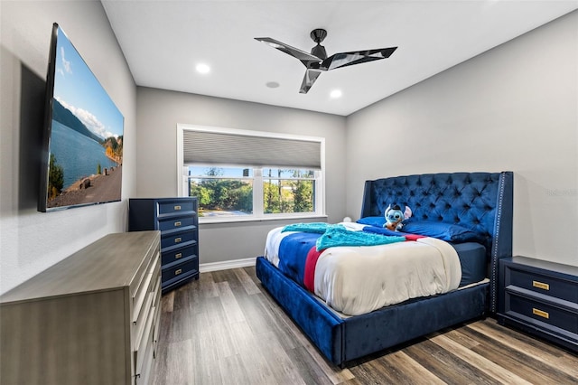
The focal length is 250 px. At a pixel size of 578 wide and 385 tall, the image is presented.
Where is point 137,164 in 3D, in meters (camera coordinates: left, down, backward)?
(2.09, -0.39, -3.49)

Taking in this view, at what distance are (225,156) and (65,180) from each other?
109 inches

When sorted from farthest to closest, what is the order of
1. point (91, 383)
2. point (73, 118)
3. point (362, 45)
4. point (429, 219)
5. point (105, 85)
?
1. point (429, 219)
2. point (362, 45)
3. point (105, 85)
4. point (73, 118)
5. point (91, 383)

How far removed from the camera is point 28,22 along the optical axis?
42.4 inches

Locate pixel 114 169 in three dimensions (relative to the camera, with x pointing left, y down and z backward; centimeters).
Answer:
(139, -18, -201)

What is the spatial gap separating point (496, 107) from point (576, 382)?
7.71 feet

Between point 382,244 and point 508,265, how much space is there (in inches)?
46.0

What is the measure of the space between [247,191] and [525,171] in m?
3.47

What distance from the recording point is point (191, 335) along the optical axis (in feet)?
7.06

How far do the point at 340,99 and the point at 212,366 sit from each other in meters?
3.81

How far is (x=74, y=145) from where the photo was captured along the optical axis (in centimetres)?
128

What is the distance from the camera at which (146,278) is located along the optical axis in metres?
1.51

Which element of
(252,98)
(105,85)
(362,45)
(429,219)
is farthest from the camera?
(252,98)

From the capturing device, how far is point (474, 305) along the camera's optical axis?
2295 millimetres

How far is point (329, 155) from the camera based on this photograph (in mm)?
4781

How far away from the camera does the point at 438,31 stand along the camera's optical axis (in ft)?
7.71

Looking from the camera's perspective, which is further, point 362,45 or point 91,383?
point 362,45

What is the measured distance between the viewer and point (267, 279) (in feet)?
9.57

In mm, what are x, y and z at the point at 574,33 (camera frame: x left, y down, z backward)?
(-2377, -1318, -2100)

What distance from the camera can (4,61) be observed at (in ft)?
3.07

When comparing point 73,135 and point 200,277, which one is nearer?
point 73,135

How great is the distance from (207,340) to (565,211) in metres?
3.22

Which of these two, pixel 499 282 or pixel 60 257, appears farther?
pixel 499 282
